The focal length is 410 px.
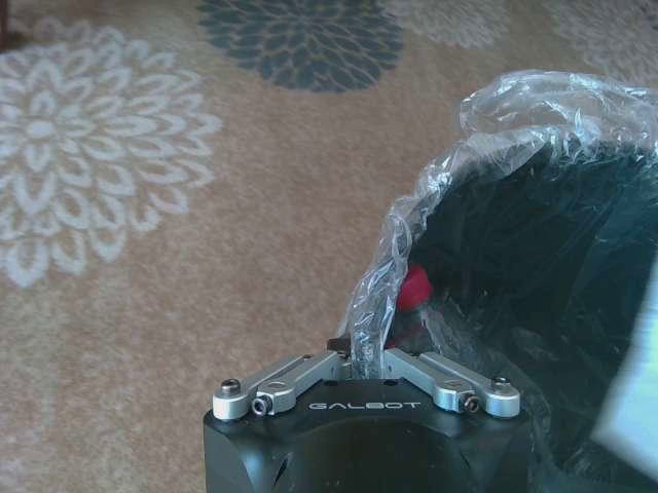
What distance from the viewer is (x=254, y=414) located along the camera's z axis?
0.426ft

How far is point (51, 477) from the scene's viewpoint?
36.1cm

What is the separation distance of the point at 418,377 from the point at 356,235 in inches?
16.00

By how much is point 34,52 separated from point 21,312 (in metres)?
0.40

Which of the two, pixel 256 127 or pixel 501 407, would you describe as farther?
pixel 256 127

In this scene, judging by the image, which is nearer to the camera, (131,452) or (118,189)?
(131,452)

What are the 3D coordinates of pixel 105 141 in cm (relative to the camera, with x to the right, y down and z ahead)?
(-30.0, -14.8, 53.4)

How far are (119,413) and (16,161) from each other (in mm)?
340

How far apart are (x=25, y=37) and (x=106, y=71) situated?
0.415 feet

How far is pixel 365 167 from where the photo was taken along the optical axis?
1.984 ft

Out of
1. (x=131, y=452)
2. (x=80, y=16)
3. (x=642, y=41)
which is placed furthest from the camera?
(x=642, y=41)

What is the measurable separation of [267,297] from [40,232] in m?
0.27

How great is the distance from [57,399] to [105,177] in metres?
0.27

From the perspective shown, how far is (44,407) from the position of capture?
15.13 inches

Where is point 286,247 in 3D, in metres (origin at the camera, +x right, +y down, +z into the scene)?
(-0.057, -0.007, 0.517)

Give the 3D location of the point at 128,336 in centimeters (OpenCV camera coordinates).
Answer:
(-21.6, 9.0, 42.9)

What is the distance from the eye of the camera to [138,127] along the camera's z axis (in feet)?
1.82

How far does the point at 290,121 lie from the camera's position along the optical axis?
24.29 inches

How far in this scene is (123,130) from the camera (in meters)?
0.55

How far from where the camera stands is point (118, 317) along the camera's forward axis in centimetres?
43.6

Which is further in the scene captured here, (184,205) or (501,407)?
(184,205)

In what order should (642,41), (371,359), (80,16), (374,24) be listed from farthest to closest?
1. (642,41)
2. (374,24)
3. (80,16)
4. (371,359)

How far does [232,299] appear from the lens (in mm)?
471
